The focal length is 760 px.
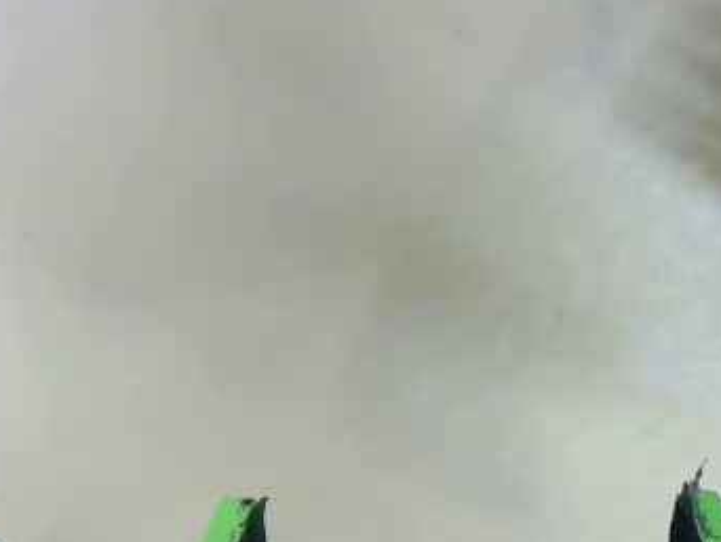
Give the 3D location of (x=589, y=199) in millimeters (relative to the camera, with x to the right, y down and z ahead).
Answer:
(75, -24, 242)

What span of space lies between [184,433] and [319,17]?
0.163m

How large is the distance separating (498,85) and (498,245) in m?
0.053

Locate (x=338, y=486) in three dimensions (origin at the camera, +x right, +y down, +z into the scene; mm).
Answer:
(-10, 82, 285)

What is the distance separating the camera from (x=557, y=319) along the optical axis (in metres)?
0.254

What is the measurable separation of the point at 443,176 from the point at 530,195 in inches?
1.15

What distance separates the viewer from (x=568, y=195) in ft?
0.796

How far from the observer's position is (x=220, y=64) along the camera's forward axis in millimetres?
252

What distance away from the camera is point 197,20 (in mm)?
250

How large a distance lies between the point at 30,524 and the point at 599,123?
0.297 meters

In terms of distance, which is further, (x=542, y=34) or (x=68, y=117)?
(x=68, y=117)

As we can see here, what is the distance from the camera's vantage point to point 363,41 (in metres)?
0.242

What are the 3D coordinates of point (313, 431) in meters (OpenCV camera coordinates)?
(-0.019, 0.059, 0.281)

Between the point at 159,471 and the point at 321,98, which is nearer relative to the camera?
the point at 321,98

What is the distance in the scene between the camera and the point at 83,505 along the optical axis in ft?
1.019

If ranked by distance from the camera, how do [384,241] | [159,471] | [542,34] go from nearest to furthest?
[542,34]
[384,241]
[159,471]

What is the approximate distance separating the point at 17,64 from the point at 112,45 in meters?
0.043

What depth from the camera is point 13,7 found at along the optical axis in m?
0.260

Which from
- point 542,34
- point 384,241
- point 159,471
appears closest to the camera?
point 542,34

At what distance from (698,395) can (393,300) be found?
0.115 metres

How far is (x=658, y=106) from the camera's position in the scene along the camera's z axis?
0.230 m

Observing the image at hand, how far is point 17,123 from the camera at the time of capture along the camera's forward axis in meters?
0.271

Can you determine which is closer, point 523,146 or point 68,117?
point 523,146
